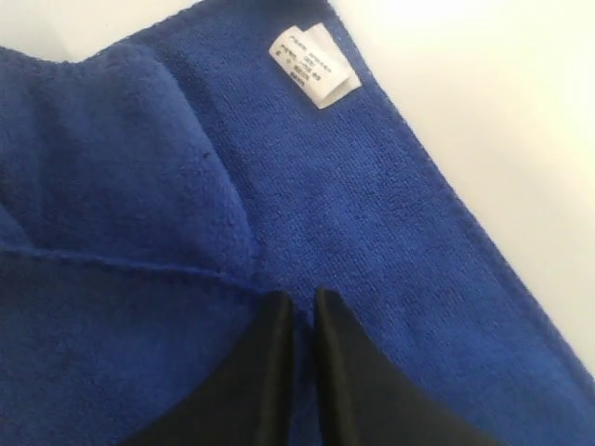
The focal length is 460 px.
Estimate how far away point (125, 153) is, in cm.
13.2
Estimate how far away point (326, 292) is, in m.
0.12
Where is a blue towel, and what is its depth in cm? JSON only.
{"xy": [178, 185], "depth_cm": 12.7}
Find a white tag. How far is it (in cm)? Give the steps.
Position in the image: (325, 76)
Opposite edges: (289, 28), (336, 100)
Size in pixels = √((336 - 289)² + (100 - 28)²) = 86 px
True size ≈ 2.7 cm
Depth = focal length × true size / size in pixels = 460 × 2.7 / 86 = 14.4 cm
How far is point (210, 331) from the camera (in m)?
0.12
